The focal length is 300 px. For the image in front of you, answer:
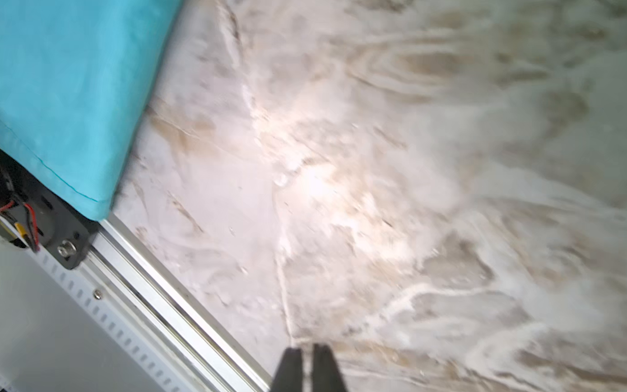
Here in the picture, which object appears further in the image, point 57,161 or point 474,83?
point 57,161

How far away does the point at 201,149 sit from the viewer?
7.61 inches

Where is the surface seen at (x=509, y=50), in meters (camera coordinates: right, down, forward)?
(0.081, -0.056, 0.125)

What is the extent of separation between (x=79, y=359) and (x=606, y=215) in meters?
0.50

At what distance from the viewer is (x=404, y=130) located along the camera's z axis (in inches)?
5.92

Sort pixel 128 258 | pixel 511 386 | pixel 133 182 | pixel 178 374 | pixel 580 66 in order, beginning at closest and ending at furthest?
1. pixel 580 66
2. pixel 511 386
3. pixel 133 182
4. pixel 128 258
5. pixel 178 374

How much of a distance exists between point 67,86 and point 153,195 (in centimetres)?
8.1

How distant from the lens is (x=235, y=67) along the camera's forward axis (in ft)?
0.54

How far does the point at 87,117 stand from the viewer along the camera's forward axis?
0.17 metres

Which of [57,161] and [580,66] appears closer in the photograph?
[580,66]

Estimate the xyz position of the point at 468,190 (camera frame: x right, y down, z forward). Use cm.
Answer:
(7.6, -0.3, 15.1)

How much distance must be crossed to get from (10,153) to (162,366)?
0.713 feet

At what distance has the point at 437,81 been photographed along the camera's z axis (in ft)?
0.45

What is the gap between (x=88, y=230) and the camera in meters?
0.25

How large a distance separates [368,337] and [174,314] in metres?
0.17

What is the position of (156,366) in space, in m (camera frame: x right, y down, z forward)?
(-0.159, 0.161, 0.308)

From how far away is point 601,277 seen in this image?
0.15 metres

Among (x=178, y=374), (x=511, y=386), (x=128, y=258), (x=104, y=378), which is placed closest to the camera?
(x=511, y=386)

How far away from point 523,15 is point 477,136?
0.153 feet

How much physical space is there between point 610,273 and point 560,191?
0.151 ft

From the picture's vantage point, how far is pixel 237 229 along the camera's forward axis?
209 mm

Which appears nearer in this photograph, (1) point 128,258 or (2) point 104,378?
(1) point 128,258

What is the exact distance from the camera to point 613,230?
0.14 metres
